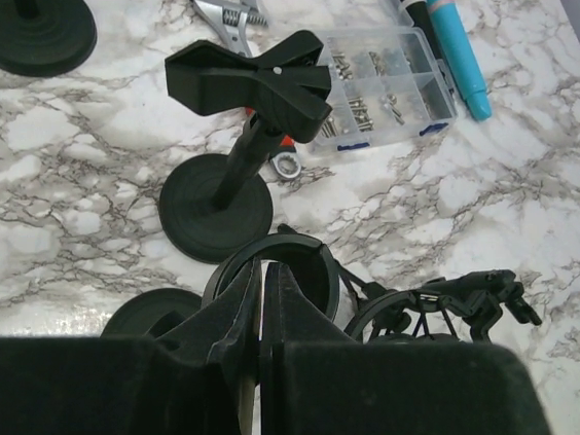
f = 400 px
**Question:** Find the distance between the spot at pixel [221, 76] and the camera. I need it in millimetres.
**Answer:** 181 mm.

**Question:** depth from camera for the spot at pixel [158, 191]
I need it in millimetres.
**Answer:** 380 mm.

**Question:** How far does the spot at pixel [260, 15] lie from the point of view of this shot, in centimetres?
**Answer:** 47.0 cm.

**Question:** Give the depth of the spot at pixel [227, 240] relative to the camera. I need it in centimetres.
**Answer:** 37.3 cm.

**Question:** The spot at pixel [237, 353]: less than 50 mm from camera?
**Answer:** No.

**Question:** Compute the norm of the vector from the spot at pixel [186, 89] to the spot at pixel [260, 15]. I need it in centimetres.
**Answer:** 33.1 cm.

